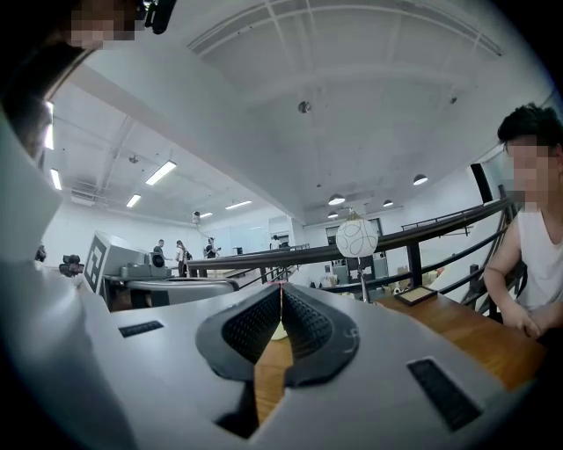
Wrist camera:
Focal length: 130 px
Question: If you measured straight from the point at [333, 304] to the point at [264, 121] with a ruler, what would you get? Tell me briefly.
Answer: Estimated: 9.7 ft.

Question: If you measured straight from the point at [296, 146] to the point at [266, 186] with a ruler, what would you get? Tell me briefly.
Answer: Estimated: 4.2 ft.

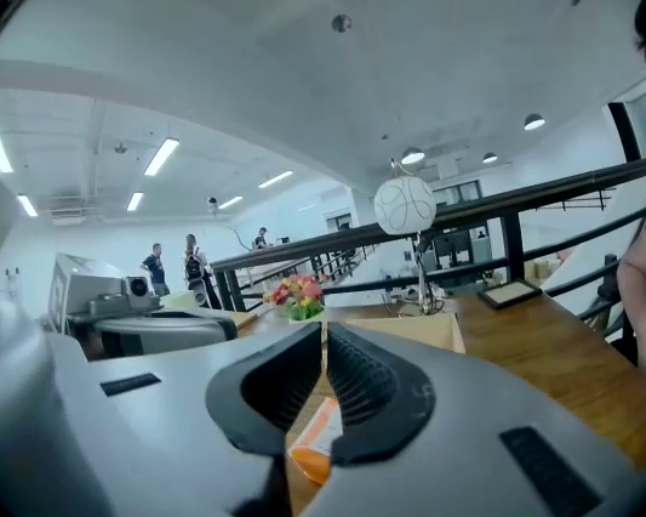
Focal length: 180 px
Question: If you measured straight from the point at [389, 211] to the point at [422, 132] with a ruler, what would you get? Tell me briefly.
Answer: Estimated: 16.4 ft.

Question: If you measured straight from the point at [307, 285] to the point at [486, 328] with a ruler, what would you get? Tell me briefly.
Answer: Estimated: 1.4 ft.

